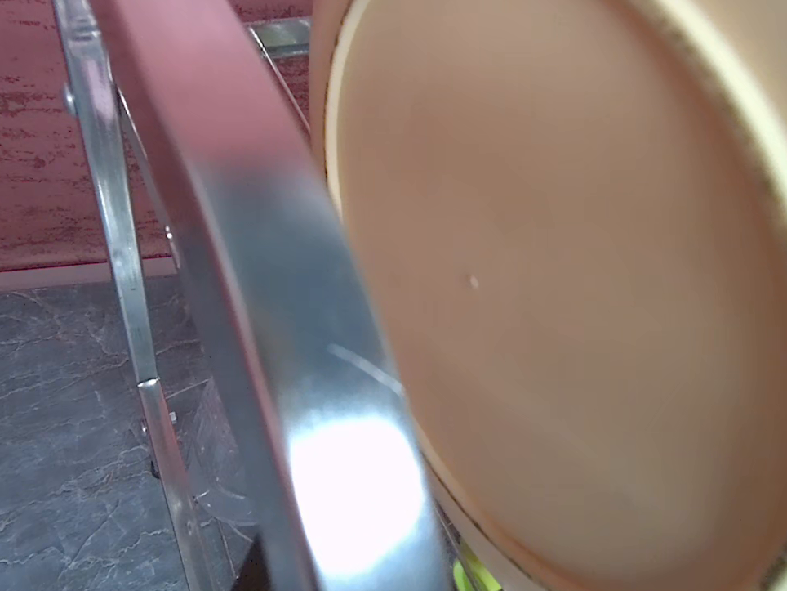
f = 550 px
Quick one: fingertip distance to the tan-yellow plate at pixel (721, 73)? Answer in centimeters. 8.6 cm.
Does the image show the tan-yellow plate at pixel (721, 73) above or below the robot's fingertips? Above.
